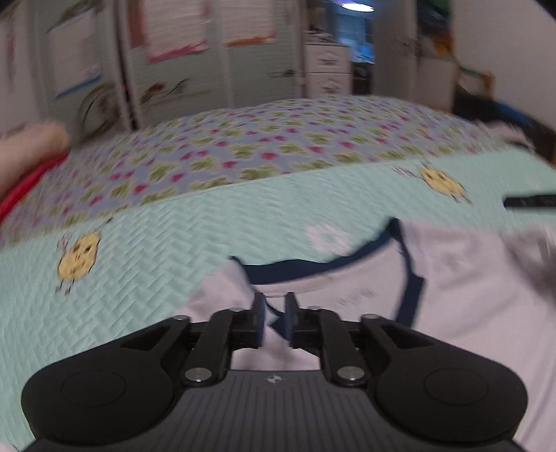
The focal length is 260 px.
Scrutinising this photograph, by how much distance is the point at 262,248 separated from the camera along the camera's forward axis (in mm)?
280

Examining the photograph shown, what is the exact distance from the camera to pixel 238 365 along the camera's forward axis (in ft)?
0.569

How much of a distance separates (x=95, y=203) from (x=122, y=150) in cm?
36.7

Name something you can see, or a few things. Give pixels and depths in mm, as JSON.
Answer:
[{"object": "dark blue collar", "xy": [410, 289], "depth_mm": 216}, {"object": "flowered blanket", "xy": [278, 146], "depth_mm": 541}, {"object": "pale green quilt", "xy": [174, 236], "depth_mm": 307}, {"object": "white shirt", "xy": [469, 299], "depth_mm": 192}]

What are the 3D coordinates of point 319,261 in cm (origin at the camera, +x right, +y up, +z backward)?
(4.6, -2.4, -25.7)

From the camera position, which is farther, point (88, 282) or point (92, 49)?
point (92, 49)

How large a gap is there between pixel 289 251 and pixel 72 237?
34.0 cm

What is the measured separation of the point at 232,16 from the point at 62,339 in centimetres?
204.9

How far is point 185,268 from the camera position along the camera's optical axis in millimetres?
262

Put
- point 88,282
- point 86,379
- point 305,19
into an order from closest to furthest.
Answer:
point 86,379 → point 88,282 → point 305,19

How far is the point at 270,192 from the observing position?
1.224ft

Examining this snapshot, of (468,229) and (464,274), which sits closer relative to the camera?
(464,274)

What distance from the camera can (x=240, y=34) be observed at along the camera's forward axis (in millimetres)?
1449

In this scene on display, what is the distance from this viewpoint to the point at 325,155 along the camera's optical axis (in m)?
0.490

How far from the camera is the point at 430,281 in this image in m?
0.219

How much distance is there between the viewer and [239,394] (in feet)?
0.172

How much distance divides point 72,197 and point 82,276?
0.358 meters

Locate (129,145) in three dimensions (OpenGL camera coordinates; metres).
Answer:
(-0.475, 0.301, -0.726)
